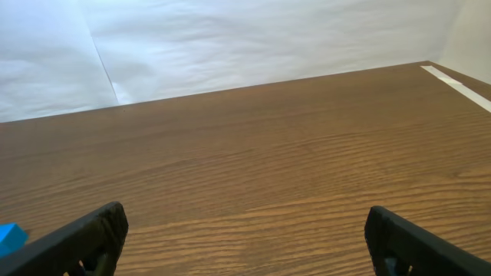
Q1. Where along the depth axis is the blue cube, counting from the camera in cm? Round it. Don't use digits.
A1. Twenty-nine centimetres.

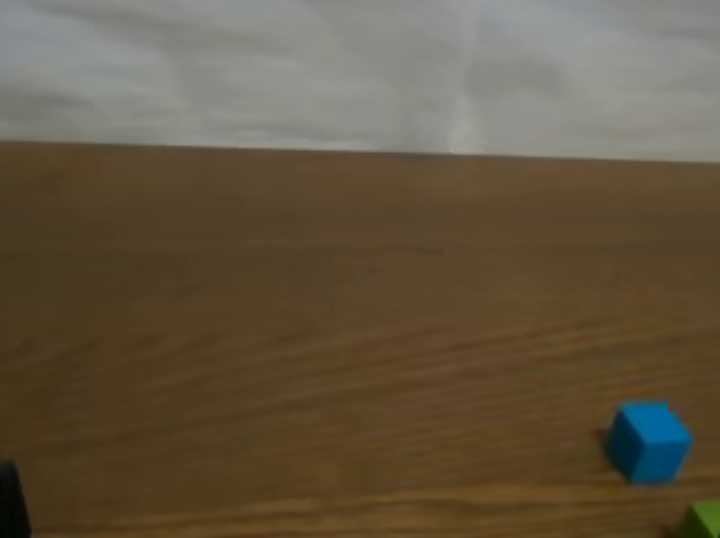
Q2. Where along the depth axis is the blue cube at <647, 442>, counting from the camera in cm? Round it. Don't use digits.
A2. Thirty-four centimetres.

